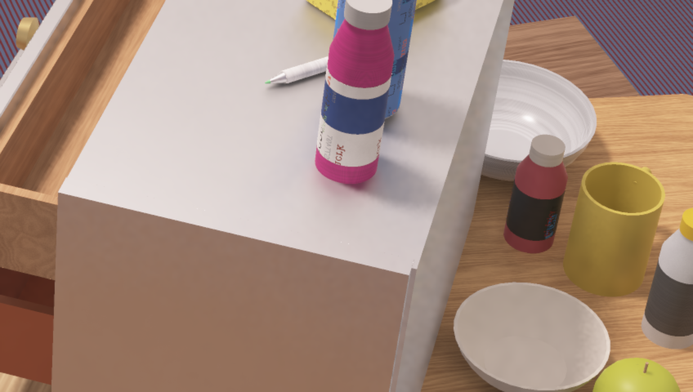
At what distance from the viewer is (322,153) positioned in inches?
56.63

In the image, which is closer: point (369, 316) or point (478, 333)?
point (369, 316)

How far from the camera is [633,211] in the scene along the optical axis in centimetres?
189.8

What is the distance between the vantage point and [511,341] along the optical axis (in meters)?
1.812

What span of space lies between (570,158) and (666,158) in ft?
0.453

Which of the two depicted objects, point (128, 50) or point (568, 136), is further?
point (568, 136)

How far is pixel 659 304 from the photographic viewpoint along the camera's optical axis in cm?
181.3

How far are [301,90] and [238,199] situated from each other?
135 mm

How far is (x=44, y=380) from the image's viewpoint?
5.082 feet

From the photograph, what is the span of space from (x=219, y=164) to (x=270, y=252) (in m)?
0.086

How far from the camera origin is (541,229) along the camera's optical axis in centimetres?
189.6

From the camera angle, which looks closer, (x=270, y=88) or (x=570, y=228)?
(x=270, y=88)

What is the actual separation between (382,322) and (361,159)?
0.112 meters

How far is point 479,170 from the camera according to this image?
6.133 feet

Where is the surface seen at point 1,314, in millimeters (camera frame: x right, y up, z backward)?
(-246, -85, -1519)

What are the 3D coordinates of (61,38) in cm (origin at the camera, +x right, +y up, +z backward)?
(-21.3, 11.7, -159.4)

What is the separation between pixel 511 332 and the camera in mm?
1818
